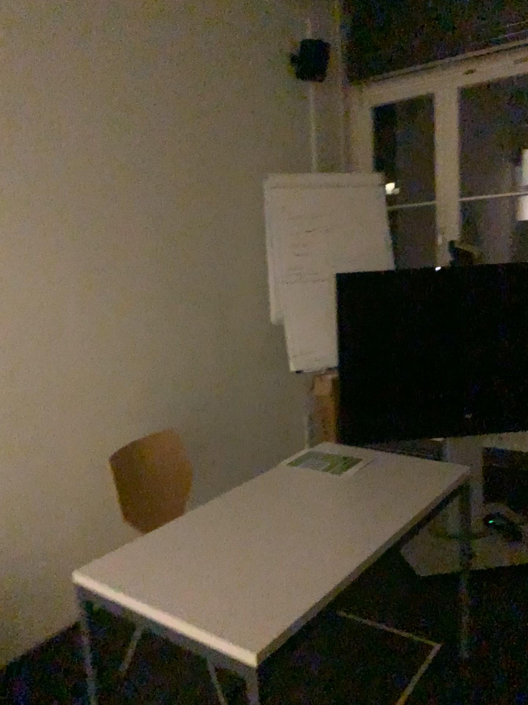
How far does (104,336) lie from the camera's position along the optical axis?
259 centimetres

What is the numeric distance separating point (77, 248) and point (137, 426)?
0.87m

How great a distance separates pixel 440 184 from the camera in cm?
403

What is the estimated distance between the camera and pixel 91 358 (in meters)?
2.53

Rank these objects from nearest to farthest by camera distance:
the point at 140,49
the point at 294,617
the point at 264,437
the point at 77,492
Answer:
1. the point at 294,617
2. the point at 77,492
3. the point at 140,49
4. the point at 264,437

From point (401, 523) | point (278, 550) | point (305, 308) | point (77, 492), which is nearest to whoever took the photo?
point (278, 550)

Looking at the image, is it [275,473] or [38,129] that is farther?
[38,129]

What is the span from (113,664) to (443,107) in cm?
374

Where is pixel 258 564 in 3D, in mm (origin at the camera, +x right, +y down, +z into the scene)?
(-11, 540, 1450)

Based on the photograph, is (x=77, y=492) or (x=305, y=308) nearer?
(x=77, y=492)

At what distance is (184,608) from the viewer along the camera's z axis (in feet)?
4.21

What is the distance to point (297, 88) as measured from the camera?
3.76m

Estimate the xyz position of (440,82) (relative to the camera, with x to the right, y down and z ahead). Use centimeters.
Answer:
(118, -175, 393)

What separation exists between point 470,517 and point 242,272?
70.7 inches

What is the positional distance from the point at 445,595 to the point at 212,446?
1.38m

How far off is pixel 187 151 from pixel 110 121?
0.50 metres

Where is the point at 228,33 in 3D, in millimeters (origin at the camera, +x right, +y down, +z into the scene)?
(-187, -1685, 3189)

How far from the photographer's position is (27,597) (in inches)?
91.6

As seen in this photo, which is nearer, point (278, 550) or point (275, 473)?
point (278, 550)

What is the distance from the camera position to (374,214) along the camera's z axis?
11.0ft

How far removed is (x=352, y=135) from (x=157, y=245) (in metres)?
2.13

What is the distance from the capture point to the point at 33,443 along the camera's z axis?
2.32 m

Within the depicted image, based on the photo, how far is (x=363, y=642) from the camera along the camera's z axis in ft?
7.37
